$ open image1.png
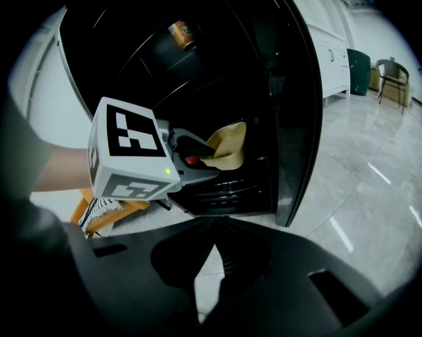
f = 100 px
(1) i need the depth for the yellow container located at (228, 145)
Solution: Roughly 11.4 inches.
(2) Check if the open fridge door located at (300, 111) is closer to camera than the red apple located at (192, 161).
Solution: Yep.
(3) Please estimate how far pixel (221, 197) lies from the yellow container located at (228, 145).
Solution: Roughly 7.9 inches.
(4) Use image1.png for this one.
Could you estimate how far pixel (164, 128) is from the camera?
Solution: Roughly 4.9 inches.
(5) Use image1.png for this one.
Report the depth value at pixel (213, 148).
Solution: Roughly 11.9 inches.
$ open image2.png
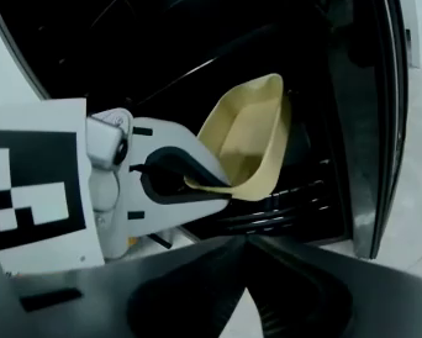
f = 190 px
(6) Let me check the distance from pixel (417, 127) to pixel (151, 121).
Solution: Roughly 29.7 inches.
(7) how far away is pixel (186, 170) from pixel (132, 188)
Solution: Roughly 2.2 inches.
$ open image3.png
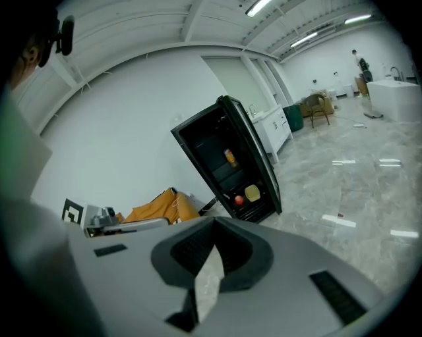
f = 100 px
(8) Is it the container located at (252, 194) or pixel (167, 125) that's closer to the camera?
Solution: The container located at (252, 194).
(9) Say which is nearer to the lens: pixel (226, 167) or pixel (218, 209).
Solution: Pixel (226, 167).
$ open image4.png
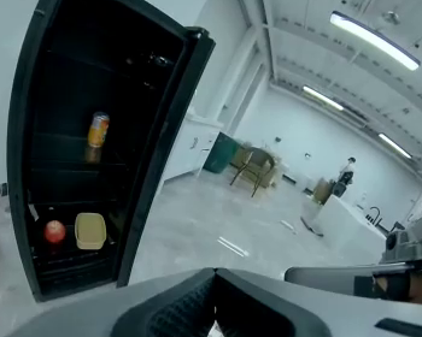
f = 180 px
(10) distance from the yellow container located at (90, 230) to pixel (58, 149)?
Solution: Roughly 13.2 inches.
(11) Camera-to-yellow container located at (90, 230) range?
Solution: Roughly 24.7 inches.
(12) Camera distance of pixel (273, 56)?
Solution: Roughly 143.5 inches.
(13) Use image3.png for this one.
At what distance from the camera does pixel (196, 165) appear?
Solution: Roughly 24.2 inches.
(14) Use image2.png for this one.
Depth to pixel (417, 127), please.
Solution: Roughly 14.7 inches.
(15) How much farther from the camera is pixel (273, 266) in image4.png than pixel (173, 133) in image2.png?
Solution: 47.4 inches.
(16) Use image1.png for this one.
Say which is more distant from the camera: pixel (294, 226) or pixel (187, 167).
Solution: Pixel (294, 226).
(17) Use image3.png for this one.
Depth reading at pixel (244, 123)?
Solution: Roughly 21.5 inches.
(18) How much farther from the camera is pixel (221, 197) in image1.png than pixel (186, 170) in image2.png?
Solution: 7.5 inches.
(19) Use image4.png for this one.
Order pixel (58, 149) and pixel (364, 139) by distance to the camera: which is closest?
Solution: Pixel (58, 149).
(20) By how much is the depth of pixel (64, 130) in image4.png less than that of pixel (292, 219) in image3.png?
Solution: 3.9 inches.
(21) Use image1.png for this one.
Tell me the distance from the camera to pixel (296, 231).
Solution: Roughly 9.9 inches.
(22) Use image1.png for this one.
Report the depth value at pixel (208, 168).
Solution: Roughly 7.1 inches.
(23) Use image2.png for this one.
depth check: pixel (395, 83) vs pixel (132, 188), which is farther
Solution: Pixel (132, 188).
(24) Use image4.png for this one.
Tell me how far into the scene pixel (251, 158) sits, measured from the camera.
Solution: Roughly 116.2 inches.
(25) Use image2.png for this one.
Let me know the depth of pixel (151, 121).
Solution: Roughly 5.7 inches.
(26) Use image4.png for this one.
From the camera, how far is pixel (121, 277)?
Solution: Roughly 26.2 inches.
